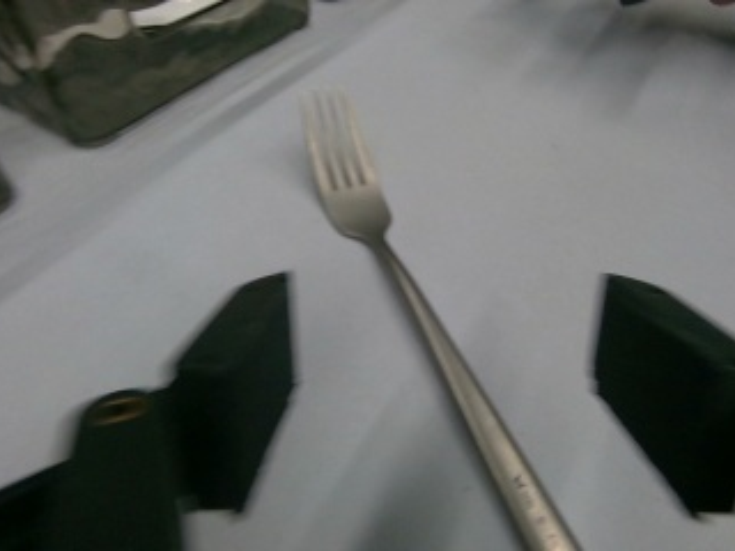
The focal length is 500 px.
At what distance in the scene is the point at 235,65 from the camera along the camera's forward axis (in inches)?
9.80

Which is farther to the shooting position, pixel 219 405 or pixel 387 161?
pixel 387 161

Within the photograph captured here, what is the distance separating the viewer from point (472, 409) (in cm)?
14.2

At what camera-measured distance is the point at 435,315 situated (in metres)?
0.163

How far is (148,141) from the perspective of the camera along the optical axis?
0.209 meters

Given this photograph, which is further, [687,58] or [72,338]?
[687,58]

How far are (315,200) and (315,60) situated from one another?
10.4cm

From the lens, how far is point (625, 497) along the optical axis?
5.22 inches

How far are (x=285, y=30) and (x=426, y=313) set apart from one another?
18.7 centimetres

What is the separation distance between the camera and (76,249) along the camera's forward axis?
0.173 m

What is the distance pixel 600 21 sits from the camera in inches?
12.66

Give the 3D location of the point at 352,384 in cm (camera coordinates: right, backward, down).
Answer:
(-0.4, -14.9, 3.3)

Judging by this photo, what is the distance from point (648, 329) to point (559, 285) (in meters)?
0.106

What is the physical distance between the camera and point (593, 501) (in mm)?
132

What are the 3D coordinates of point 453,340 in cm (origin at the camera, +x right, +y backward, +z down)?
(2.8, -16.1, 2.1)

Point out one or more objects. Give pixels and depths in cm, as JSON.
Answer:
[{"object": "fork", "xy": [432, 334], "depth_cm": 15.8}]

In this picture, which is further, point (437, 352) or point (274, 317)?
point (437, 352)

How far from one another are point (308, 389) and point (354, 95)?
0.154 meters
